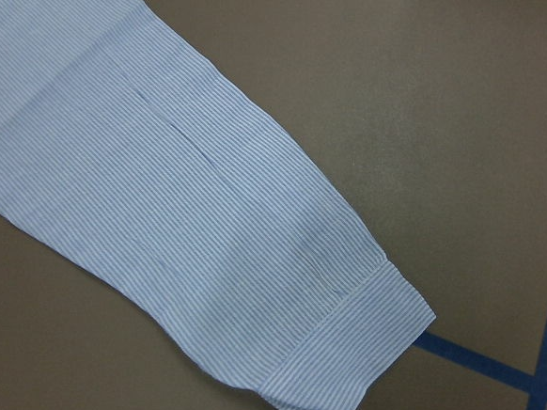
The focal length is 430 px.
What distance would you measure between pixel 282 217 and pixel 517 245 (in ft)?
0.473

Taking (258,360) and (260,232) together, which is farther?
(260,232)

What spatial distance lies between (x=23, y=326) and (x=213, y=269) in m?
0.113

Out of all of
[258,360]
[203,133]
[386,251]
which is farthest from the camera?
[203,133]

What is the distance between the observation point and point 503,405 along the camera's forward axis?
0.233m

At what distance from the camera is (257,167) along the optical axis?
0.915 feet

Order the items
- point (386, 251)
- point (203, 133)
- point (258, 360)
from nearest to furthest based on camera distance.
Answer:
point (258, 360), point (386, 251), point (203, 133)

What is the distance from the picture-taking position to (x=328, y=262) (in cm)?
25.6

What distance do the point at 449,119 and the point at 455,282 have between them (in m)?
0.110

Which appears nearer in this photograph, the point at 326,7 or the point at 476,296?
the point at 476,296

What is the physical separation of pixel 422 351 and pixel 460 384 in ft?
0.084

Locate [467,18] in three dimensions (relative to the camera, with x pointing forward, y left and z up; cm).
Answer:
(31.9, -14.3, 13.8)

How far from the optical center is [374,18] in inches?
12.59

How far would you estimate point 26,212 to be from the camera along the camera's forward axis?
274 mm

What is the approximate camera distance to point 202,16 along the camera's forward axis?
1.060 ft

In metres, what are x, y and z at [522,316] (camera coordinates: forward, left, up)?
(0.248, -0.144, -0.064)

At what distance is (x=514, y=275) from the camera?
0.839ft

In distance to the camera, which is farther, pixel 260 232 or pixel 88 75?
pixel 88 75

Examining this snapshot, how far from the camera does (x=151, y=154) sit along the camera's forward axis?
286mm

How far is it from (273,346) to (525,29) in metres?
0.287

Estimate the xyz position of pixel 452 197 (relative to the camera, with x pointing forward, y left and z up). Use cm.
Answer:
(27.3, -11.3, 0.4)

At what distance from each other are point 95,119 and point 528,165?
0.288 metres

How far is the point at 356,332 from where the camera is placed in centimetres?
24.1
